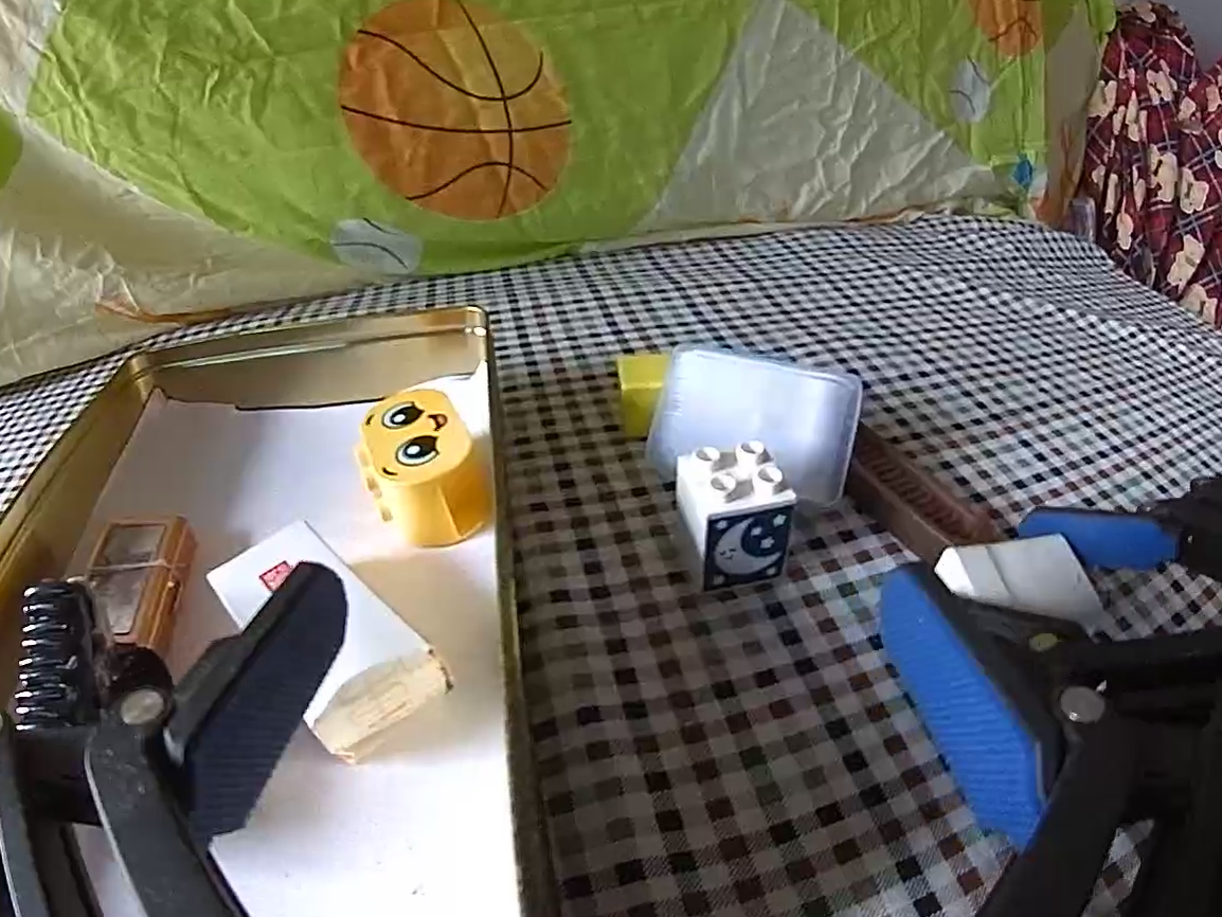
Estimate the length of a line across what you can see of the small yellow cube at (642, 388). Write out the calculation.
Actual size ≈ 4.0 cm
Endpoints: (642, 353), (642, 441)
Size in pixels = 441 - 353 = 88 px
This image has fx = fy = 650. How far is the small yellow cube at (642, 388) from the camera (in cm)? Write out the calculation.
Distance from the camera = focal length * actual size / size in pixels = 650 * 4.0 / 88 = 29.5 cm
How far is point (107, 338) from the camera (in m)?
0.380
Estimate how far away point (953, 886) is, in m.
0.108
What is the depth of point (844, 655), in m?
0.181
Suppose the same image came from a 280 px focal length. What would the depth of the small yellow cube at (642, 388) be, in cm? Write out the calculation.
Distance from the camera = focal length * actual size / size in pixels = 280 * 4.0 / 88 = 12.7 cm
